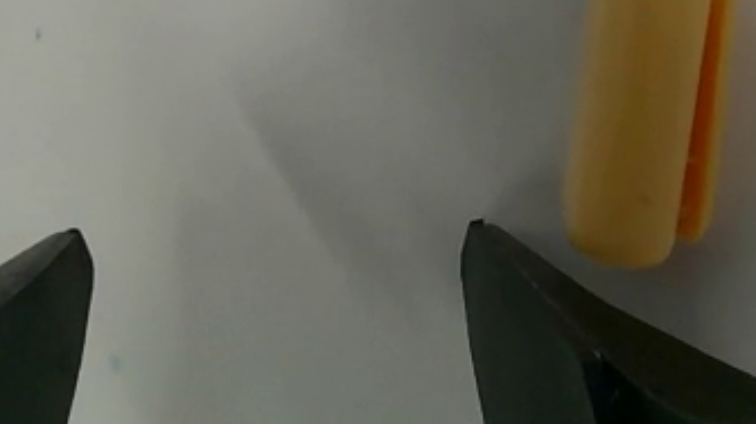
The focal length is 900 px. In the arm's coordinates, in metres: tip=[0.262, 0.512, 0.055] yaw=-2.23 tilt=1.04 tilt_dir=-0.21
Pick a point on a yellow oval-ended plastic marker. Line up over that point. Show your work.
Yellow oval-ended plastic marker: at (642, 174)
Spot straight below the gripper: (347, 234)
Error right in the image ≈ 0.059 m
Error up in the image ≈ 0.012 m
Image right, in the arm's axes = (cos(yaw), sin(yaw)) = (cos(-2.23), sin(-2.23)) = (-0.612, -0.790)
Image up, in the arm's axes = (-sin(yaw), cos(yaw)) = (0.790, -0.612)
Move = error right × image right + error up × image up = 0.059 × (-0.612, -0.790) + 0.012 × (0.790, -0.612) = (-0.027, -0.054) m
Target = tip + move = (0.262, 0.512) + (-0.027, -0.054) = (0.235, 0.458) m
Distance to move = √((-0.027)² + (-0.054)²) = 0.060 m
Lined up to begin with (within 0.02 m)? 0.060 ≥ 0.02, so no
